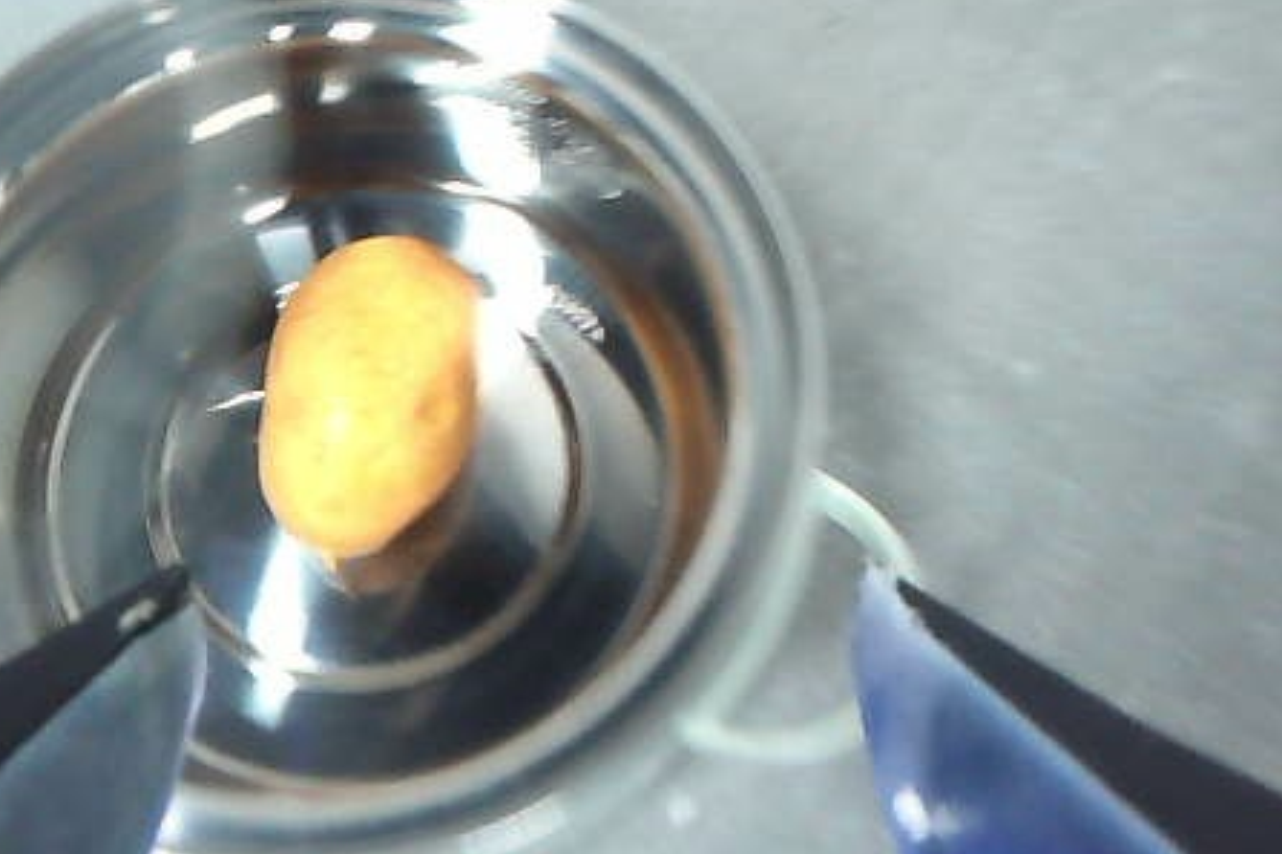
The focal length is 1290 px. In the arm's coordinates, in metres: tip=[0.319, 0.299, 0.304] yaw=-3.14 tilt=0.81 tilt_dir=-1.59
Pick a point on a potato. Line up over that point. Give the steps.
Potato: pixel (369, 380)
Going straight down, the gripper lands at: (494, 781)
Gap right in the image ≈ -0.035 m
Gap up in the image ≈ 0.100 m
Image right, in the arm's axes = (cos(yaw), sin(yaw)) = (cos(-3.14), sin(-3.14)) = (-1.000, -0.002)
Image up, in the arm's axes = (-sin(yaw), cos(yaw)) = (0.002, -1.000)
Move = gap right × image right + gap up × image up = -0.035 × (-1.000, -0.002) + 0.100 × (0.002, -1.000) = (0.035, -0.100) m
Goal = tip + move = (0.319, 0.299) + (0.035, -0.100) = (0.354, 0.199) m
Length of the move = √(0.035² + (-0.100)²) = 0.106 m
Lined up to begin with (within 0.02 m)? 0.106 ≥ 0.02, so no
